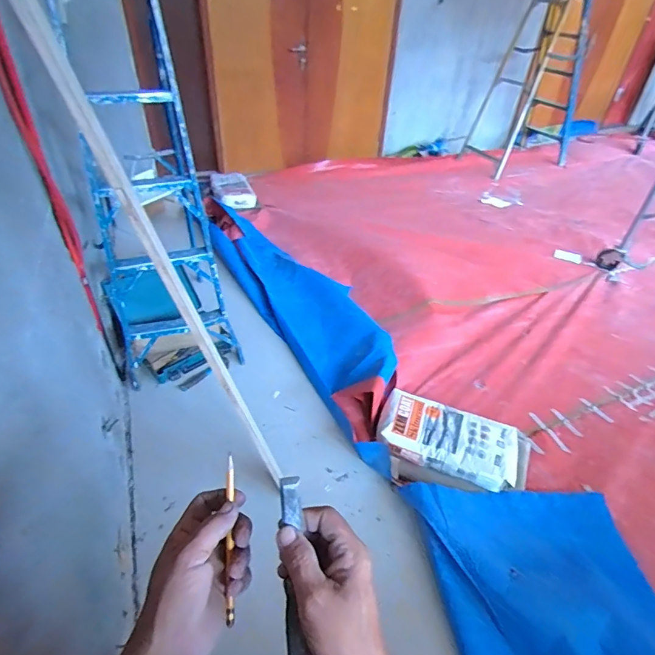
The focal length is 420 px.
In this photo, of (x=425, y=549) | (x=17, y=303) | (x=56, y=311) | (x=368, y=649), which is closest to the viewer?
(x=368, y=649)

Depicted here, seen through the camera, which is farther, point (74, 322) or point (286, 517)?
point (74, 322)

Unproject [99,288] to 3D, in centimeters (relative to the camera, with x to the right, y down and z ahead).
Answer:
(-101.1, -17.1, 186.0)

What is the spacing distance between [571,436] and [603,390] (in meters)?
0.391

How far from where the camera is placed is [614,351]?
2221mm

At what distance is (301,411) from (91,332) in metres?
0.891

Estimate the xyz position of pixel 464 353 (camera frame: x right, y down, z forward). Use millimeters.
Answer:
(692, 133, 2167)

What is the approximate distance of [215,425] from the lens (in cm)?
175.7

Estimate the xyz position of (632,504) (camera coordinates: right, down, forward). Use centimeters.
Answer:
(113.4, 66.2, 161.3)

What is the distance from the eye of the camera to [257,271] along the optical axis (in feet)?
8.511

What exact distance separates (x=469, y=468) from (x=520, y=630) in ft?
1.610

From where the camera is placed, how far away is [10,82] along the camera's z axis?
1.141m

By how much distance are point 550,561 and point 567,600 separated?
111 millimetres

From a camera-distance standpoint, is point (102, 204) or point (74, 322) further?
point (102, 204)

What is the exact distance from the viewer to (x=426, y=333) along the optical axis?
2.192 meters

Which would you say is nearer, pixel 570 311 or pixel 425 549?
pixel 425 549

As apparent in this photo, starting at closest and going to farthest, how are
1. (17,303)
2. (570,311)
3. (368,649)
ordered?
(368,649) < (17,303) < (570,311)

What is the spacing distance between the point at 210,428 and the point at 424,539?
0.916 meters

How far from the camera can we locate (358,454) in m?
1.682

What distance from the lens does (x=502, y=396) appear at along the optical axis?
6.605ft

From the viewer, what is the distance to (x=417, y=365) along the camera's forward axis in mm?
2057

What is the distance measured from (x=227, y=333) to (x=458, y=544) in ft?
4.279

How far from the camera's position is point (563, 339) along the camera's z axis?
92.36 inches
